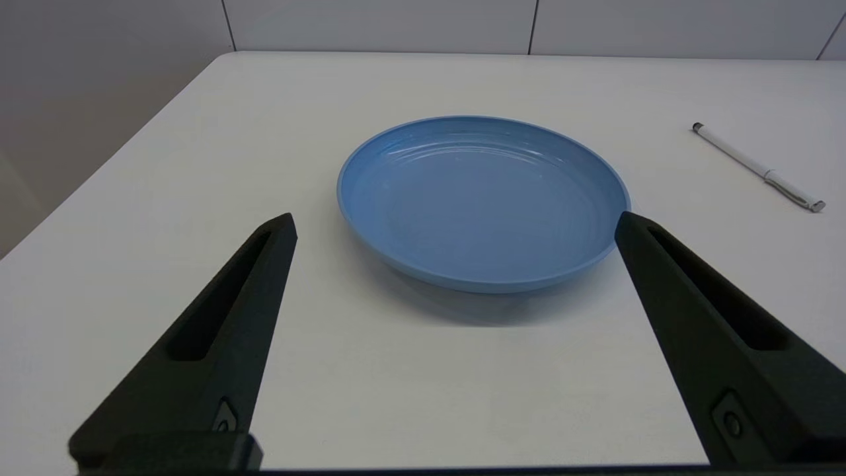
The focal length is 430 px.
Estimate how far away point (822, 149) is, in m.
0.402
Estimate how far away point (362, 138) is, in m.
0.404
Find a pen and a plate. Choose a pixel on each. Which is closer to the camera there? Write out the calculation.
Pen: pixel (756, 167), depth ≈ 36.8 cm
Plate: pixel (482, 198), depth ≈ 32.3 cm
Compare the depths: 32.3 < 36.8
Closer: plate
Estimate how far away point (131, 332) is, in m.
0.234
